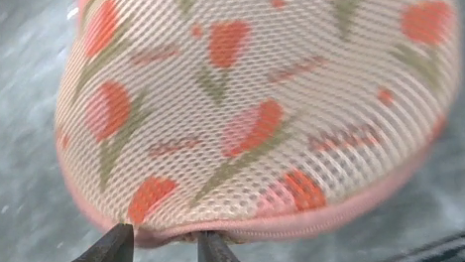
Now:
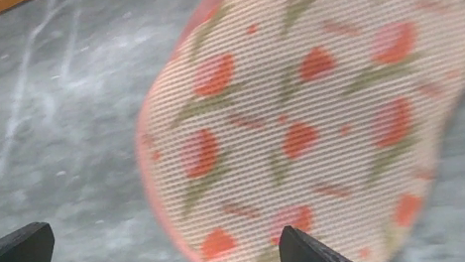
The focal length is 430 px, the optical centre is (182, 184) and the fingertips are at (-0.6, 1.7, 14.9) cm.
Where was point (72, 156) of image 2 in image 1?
[9, 187]
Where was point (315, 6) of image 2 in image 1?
out of view
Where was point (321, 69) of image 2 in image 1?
out of view
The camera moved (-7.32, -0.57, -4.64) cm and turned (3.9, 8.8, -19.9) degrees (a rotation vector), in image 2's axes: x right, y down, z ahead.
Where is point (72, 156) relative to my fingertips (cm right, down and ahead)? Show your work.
In image 1: (9, 187)
Lens distortion: small
With the camera's turn undone = (9, 187) rotated by (-3.9, -8.8, 19.9) degrees = (-67, 142)
Parallax in x = -67 - 72 = -139 px
Pixels from centre = -67 - 182 = -249 px
Depth = (focal length × move right - pixels from centre × move ahead) / parallax = (430 × (-7.32) - (-249) × (-4.64)) / (-139) = (-3147.6 - 1155.36) / (-139) = -4302.96 / (-139) = 31.0 cm
Right of the camera = (x - centre x) × depth / focal length = (72 - 182) × 31.0 / 430 = -7.9 cm
Down from the camera = (y - centre y) × depth / focal length = (156 - 184) × 31.0 / 430 = -2.0 cm
From the fingertips = (right, down, depth) - fingertips = (-7.9, -2.0, 31.0) - (-0.6, 1.7, 14.9) = (-7.3, -3.7, 16.1) cm
Would closing now pinch that exact spot? no
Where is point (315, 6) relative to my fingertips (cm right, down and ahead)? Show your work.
In image 1: out of view, so can't triangulate
Depth by eye ≈ 24.2 cm
Right of the camera = (x - centre x) × depth / focal length = (315 - 182) × 24.2 / 430 = 7.5 cm
Down from the camera = (y - centre y) × depth / focal length = (6 - 184) × 24.2 / 430 = -10.0 cm
From the fingertips = (right, down, depth) - fingertips = (7.5, -10.0, 24.2) - (-0.6, 1.7, 14.9) = (8.1, -11.7, 9.3) cm
Would closing now pinch that exact spot? no
